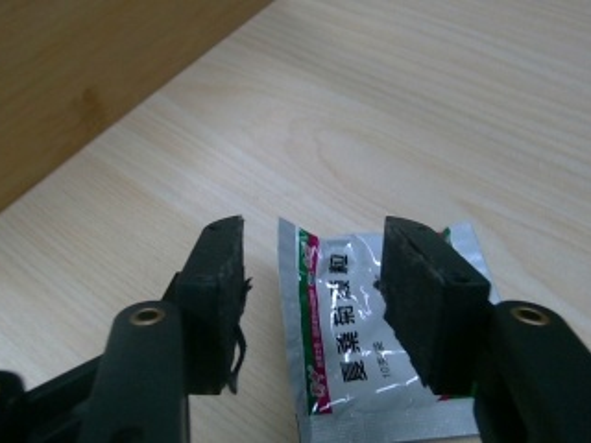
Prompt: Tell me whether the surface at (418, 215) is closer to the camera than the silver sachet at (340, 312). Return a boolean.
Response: false

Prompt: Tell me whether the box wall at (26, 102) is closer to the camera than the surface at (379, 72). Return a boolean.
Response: true

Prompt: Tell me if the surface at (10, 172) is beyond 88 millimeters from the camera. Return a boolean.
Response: true

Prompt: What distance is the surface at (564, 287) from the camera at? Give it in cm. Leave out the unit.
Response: 15.0

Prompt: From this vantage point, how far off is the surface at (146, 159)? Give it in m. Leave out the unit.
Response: 0.174

